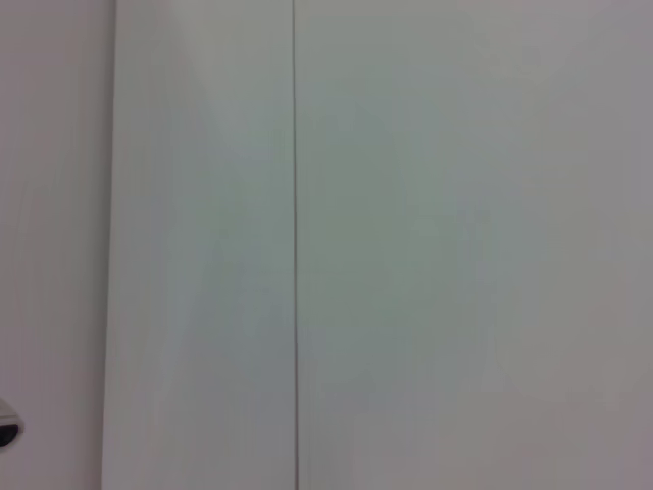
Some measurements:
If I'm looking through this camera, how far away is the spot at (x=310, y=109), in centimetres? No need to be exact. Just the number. 71
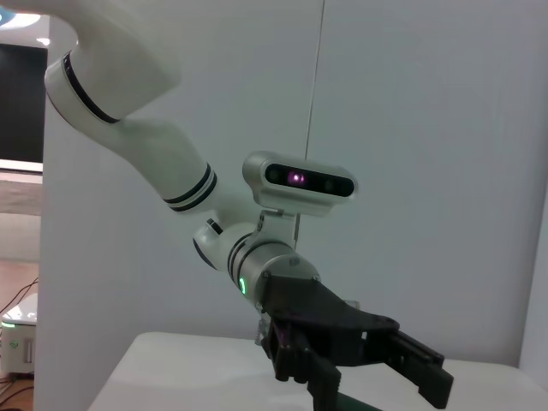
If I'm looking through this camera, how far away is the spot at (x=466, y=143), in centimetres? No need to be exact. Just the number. 76
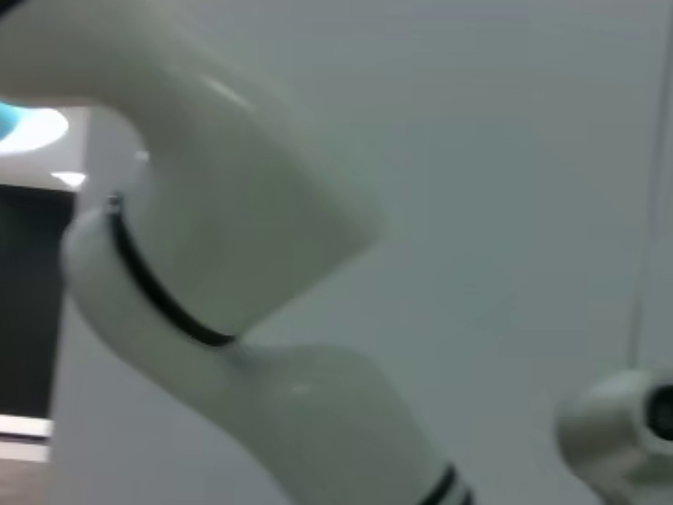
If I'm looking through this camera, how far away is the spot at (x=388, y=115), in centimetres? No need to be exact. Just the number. 72
